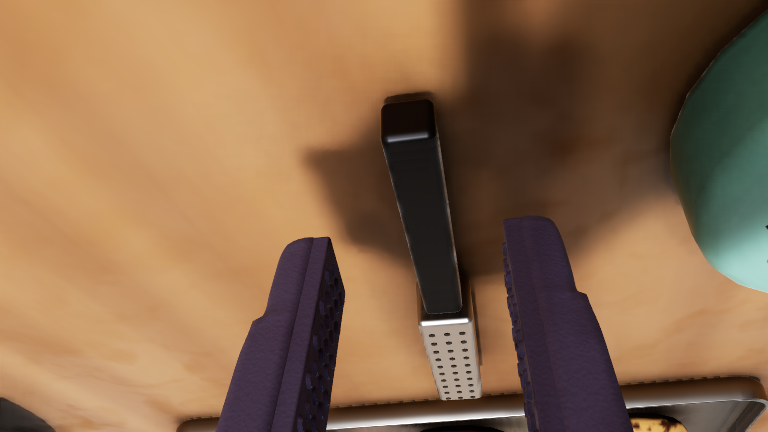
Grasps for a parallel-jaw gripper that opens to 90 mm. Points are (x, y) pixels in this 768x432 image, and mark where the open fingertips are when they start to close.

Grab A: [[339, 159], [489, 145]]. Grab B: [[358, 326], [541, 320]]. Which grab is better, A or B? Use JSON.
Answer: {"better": "B", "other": "off_balance"}

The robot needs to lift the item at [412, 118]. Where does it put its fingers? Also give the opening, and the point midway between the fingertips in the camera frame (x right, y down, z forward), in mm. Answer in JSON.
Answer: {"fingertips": [[379, 282], [503, 271]], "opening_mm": 40, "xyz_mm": [18, 20, 198]}

